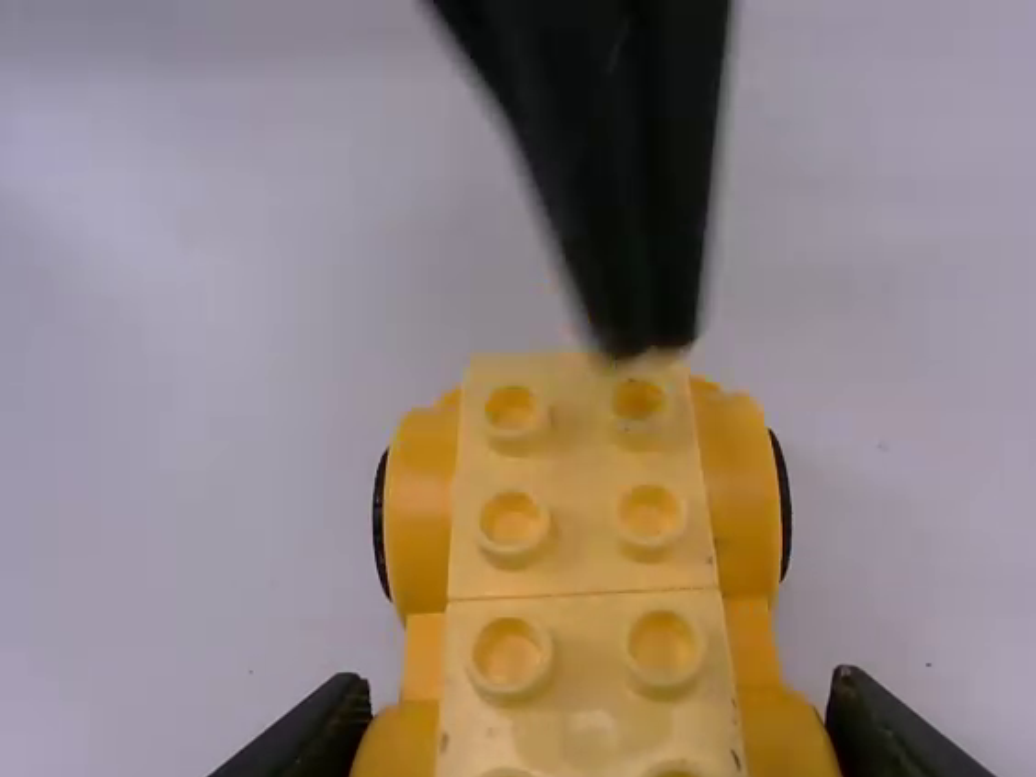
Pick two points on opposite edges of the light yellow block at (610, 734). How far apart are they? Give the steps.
Actual size ≈ 3.1 cm
Edges: (439, 734), (739, 734)
Apparent size = 739 - 439 = 300 px
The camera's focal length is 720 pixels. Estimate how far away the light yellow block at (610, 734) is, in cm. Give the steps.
Depth = focal length · actual size / apparent size = 720 · 3.1 / 300 = 7.4 cm
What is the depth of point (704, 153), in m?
0.063
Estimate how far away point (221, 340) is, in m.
0.162
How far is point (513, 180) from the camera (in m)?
0.192
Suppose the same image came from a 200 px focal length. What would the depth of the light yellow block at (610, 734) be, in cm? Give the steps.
Depth = focal length · actual size / apparent size = 200 · 3.1 / 300 = 2.1 cm
